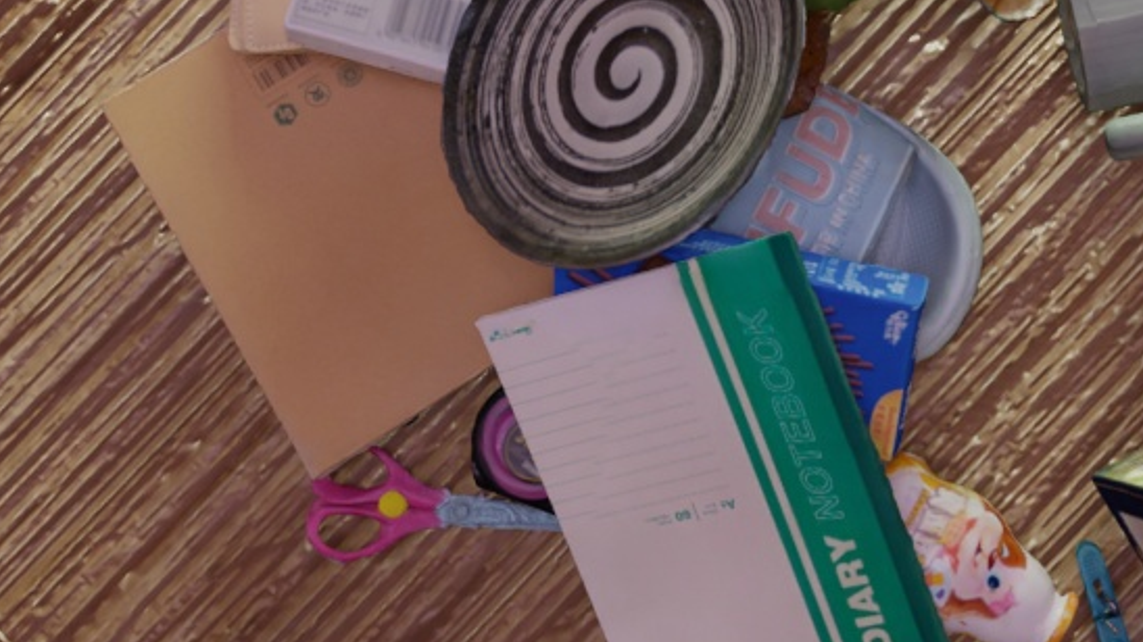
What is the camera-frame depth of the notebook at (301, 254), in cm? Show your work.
Edges: (217, 33), (439, 401)
Physical span across the line of sight ≈ 19.6 cm
Apparent span = √((439 - 217)² + (401 - 33)²) = 430 px
Focal length ≈ 1910 px
Depth = focal length × physical span / apparent span = 1910 × 19.6 / 430 = 87.1 cm
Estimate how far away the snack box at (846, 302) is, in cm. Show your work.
Edges: (554, 274), (899, 451)
Physical span across the line of sight ≈ 16.5 cm
Apparent span = √((899 - 554)² + (451 - 274)²) = 388 px
Depth = focal length × physical span / apparent span = 1910 × 16.5 / 388 = 81.2 cm
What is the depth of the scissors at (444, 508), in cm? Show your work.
Edges: (310, 547), (551, 513)
Physical span across the line of sight ≈ 11.1 cm
Apparent span = √((551 - 310)² + (547 - 513)²) = 243 px
Depth = focal length × physical span / apparent span = 1910 × 11.1 / 243 = 87.2 cm
